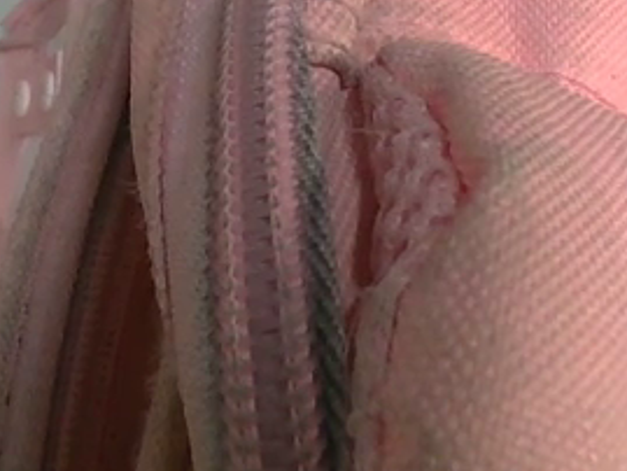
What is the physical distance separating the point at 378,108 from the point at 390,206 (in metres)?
0.011

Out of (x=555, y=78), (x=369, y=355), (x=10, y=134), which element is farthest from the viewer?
(x=10, y=134)

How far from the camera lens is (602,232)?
66 millimetres

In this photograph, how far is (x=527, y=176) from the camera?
67 millimetres

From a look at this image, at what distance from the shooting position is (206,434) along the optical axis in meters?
0.069

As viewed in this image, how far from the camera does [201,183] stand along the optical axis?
76 millimetres

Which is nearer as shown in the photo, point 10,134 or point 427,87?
point 427,87

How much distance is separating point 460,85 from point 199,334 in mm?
29

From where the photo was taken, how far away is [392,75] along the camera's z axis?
0.083m

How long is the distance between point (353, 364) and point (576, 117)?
0.086 ft

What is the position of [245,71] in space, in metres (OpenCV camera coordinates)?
(-0.006, -0.014, 0.078)

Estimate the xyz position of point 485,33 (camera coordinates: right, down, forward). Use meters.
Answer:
(0.018, -0.021, 0.092)

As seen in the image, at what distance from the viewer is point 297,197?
7.3cm

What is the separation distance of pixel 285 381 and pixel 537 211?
0.072 ft

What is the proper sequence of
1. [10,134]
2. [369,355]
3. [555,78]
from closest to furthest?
1. [369,355]
2. [555,78]
3. [10,134]

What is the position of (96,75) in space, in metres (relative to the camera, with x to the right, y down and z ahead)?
(-0.026, -0.019, 0.112)

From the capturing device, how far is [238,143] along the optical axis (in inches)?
2.96

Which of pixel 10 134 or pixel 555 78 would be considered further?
pixel 10 134

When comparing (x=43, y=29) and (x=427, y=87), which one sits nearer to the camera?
(x=427, y=87)

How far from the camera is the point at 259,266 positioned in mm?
71

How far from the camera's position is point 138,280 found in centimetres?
11.6

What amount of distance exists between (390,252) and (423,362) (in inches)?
0.44
